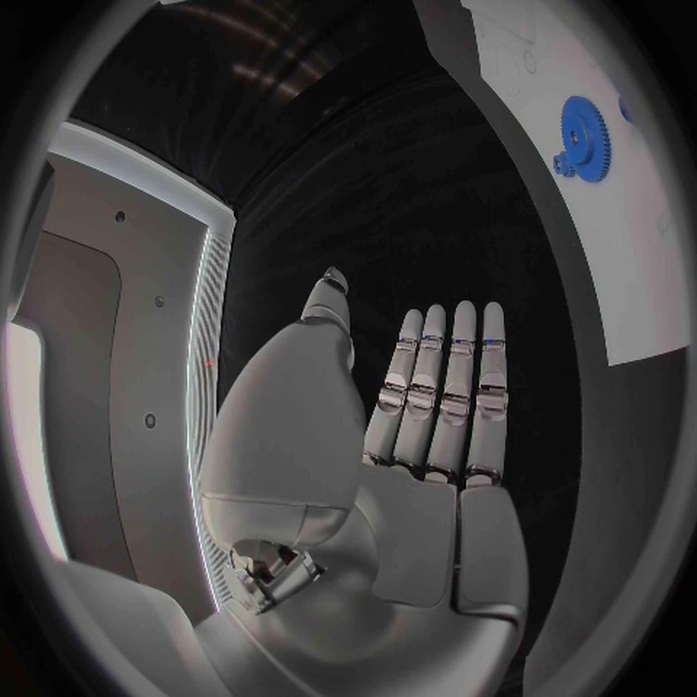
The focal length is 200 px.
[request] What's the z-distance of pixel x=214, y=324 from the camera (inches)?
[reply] 45.6 inches
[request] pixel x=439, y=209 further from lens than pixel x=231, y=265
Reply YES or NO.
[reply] NO
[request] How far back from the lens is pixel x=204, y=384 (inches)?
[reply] 41.5 inches
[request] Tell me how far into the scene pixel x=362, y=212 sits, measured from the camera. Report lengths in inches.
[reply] 25.1 inches
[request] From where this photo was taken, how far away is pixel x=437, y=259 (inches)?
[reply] 18.9 inches
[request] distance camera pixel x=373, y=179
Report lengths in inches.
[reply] 24.7 inches
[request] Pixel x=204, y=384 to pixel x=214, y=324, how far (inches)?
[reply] 12.9 inches
